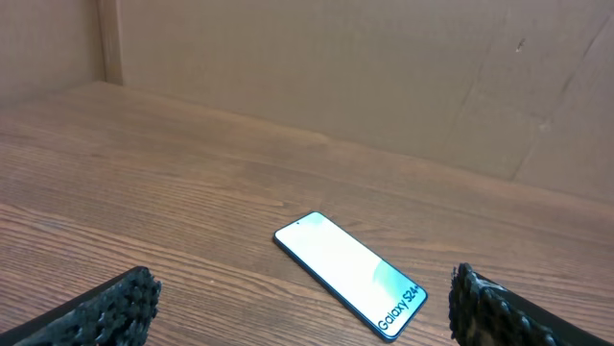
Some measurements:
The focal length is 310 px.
left or right to line up w/ the phone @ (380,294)? Reply in plain English.
Answer: Easy: right.
how far ahead along the gripper direction is the phone
Report lengths in cm. Reply in plain English.
Answer: Around 14.6 centimeters forward.
